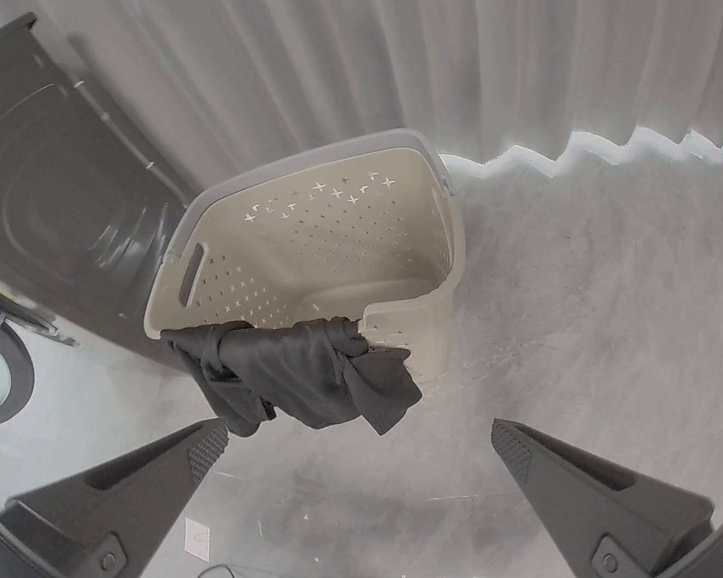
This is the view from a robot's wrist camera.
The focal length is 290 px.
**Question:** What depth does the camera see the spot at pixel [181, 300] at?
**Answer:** 374 millimetres

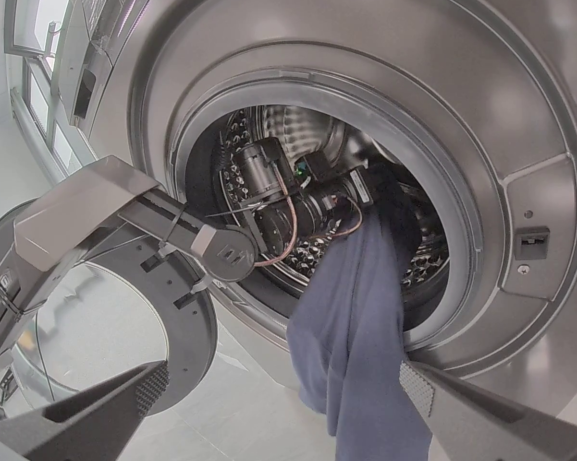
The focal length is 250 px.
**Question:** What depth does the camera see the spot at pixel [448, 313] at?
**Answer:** 183 millimetres

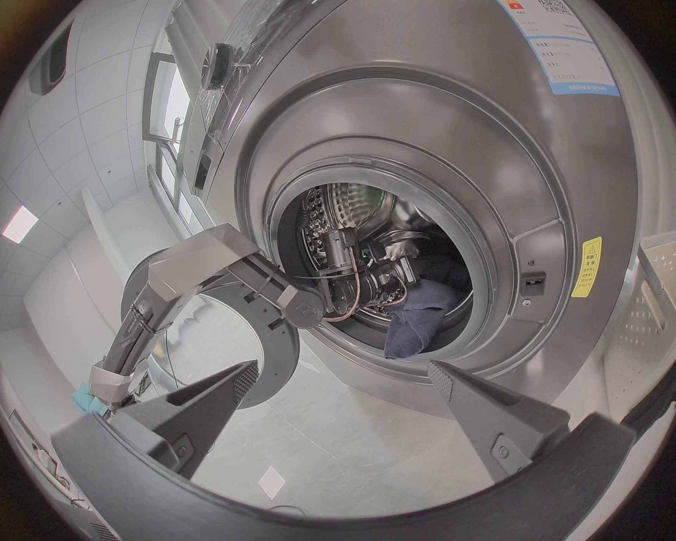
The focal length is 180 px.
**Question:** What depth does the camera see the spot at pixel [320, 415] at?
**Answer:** 546 millimetres

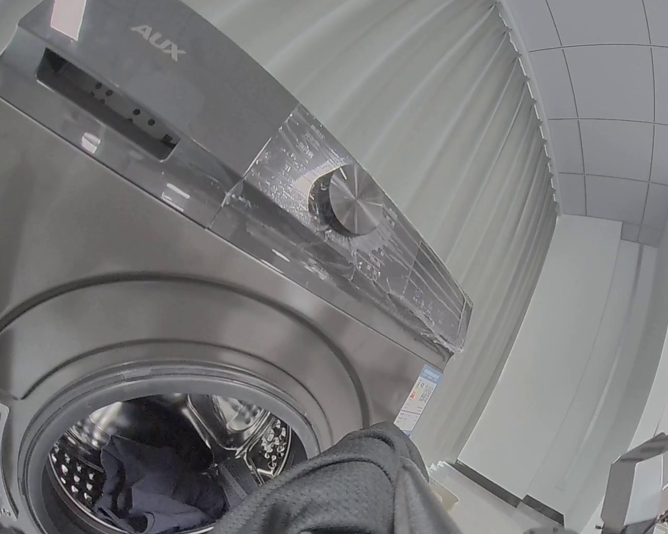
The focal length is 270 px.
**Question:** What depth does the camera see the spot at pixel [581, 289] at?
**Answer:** 1847 millimetres

